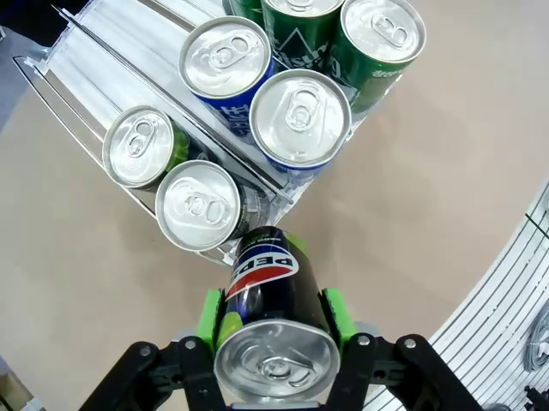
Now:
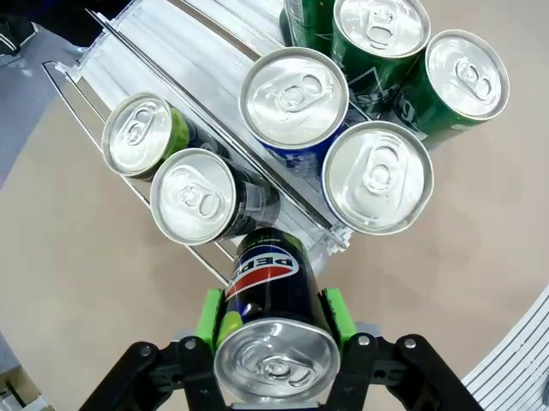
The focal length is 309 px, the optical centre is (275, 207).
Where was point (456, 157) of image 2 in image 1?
[401, 119]
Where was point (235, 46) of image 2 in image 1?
[188, 31]
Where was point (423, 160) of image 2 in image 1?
[341, 101]
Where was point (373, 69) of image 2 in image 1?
[296, 30]
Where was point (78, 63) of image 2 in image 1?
[45, 57]
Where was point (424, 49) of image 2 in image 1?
[340, 7]
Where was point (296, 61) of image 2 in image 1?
[225, 28]
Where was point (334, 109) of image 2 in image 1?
[259, 62]
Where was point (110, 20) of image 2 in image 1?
[74, 15]
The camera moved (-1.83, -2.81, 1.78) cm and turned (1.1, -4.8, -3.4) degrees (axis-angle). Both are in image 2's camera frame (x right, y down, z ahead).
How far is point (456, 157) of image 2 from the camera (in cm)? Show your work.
In image 1: (401, 119)
Lens distortion: too large to triangulate
Depth ≈ 25.9 cm
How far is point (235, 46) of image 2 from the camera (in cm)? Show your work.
In image 1: (188, 31)
Lens distortion: too large to triangulate
Depth ≈ 28.2 cm
